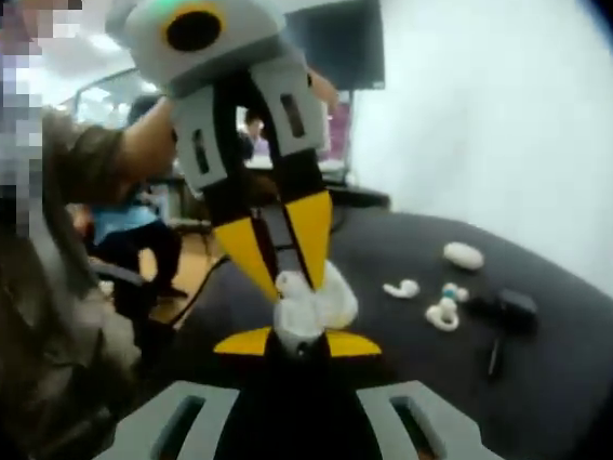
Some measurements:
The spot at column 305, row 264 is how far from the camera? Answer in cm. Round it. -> 11 cm
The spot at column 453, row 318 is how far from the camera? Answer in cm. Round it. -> 14 cm
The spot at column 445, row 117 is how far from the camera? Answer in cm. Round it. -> 76 cm
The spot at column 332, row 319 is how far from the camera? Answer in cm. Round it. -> 10 cm
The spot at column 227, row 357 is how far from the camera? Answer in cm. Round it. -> 7 cm
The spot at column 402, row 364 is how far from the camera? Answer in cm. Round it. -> 11 cm
